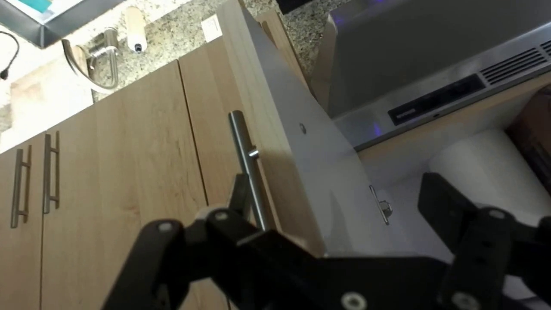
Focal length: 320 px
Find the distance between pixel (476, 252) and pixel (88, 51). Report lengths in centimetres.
145.8
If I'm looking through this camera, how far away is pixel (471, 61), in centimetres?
50.0
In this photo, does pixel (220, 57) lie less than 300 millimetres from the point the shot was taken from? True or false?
false
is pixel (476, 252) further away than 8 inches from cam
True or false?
false
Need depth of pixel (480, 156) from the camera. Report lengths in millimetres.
589
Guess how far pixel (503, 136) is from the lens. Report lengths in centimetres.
60.9
